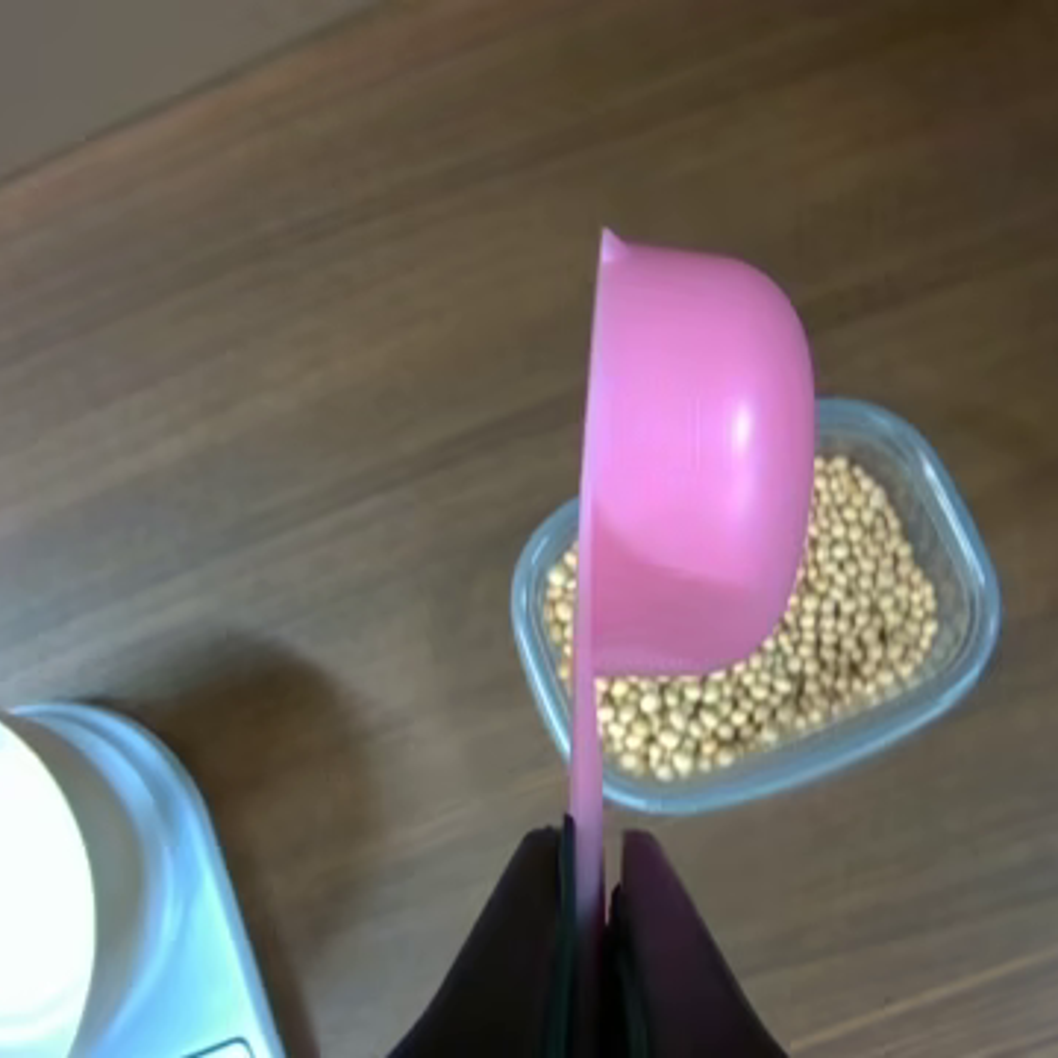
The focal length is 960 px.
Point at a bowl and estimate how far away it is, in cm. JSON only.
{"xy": [868, 436], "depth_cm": 33.9}
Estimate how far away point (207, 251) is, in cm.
46.0
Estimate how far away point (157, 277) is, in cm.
46.2
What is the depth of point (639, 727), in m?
0.331
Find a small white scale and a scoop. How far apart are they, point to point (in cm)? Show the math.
Small white scale: pixel (186, 1012), depth ≈ 37.7 cm
Scoop: pixel (703, 412), depth ≈ 12.5 cm
Gap in the image plane ≈ 27.3 cm
Depth gap = 37.7 - 12.5 = 25.2 cm
Total distance = √(gap in the image plane² + depth gap²) = √(27.3² + 25.2²) = 37.2 cm
